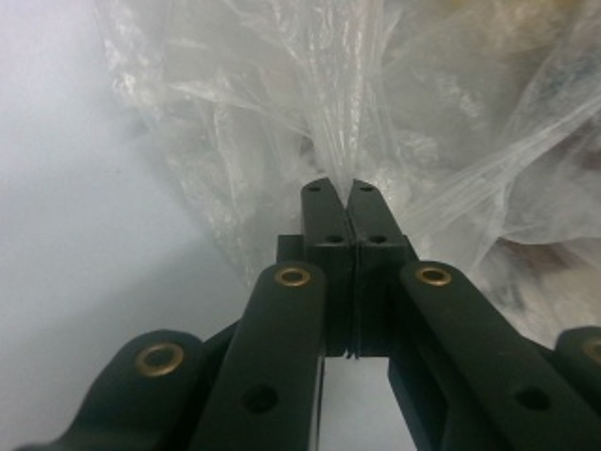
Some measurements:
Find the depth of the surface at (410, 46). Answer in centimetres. 12 cm
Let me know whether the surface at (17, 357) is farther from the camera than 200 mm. no
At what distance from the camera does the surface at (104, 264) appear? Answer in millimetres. 101 mm
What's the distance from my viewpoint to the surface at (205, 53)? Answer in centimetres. 11 cm
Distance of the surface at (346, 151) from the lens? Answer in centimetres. 11 cm
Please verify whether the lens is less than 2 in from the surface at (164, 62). no
